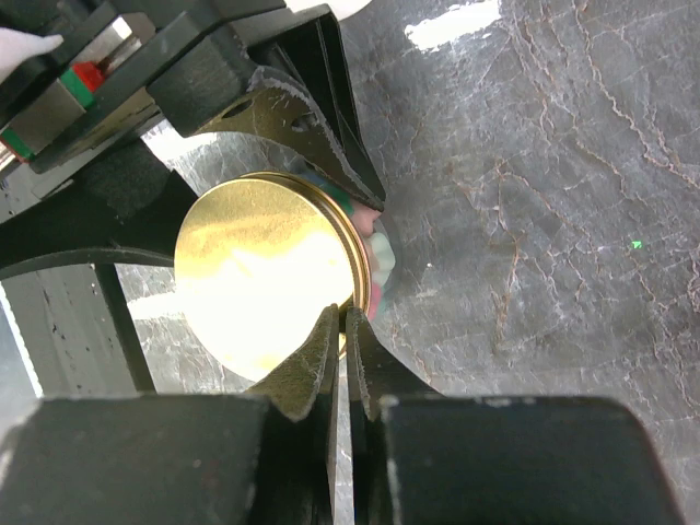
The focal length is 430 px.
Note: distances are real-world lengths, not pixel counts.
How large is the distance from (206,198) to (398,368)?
0.11 metres

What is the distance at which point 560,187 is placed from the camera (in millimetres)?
172

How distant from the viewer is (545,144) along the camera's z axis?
0.17 meters

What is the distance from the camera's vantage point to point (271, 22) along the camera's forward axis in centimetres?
9.9

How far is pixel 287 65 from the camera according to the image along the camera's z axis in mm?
113

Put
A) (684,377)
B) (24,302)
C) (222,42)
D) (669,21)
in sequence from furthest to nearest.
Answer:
(24,302) → (684,377) → (669,21) → (222,42)

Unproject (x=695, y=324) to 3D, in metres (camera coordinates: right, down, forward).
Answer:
(0.135, 0.024, 0.164)

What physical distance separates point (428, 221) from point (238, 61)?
0.431ft

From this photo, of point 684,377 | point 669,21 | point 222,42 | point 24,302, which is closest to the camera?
point 222,42

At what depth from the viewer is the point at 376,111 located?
0.19 metres

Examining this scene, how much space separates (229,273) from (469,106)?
0.394ft

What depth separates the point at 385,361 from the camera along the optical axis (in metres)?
0.10

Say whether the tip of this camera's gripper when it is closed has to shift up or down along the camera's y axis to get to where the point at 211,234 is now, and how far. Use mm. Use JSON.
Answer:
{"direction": "up", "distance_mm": 32}

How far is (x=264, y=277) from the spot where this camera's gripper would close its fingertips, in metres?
0.04

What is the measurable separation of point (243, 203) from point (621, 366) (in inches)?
6.64

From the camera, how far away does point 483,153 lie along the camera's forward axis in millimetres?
180

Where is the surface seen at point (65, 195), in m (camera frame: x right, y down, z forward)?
(-0.102, -0.025, 0.153)

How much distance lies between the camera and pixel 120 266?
0.29 m

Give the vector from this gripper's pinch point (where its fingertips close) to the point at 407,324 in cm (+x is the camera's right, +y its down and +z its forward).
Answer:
(3.1, 1.0, 6.4)

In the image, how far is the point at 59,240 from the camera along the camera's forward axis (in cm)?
14.3

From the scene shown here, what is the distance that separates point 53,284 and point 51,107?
28.7 cm

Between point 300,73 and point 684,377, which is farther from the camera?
point 684,377

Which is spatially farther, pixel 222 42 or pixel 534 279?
pixel 534 279

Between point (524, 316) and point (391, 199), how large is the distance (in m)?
0.08

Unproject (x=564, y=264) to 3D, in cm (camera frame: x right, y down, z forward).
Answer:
(9.1, 0.0, 17.8)

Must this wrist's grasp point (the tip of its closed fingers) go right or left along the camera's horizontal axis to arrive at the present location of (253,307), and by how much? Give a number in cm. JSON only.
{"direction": "left", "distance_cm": 3.5}
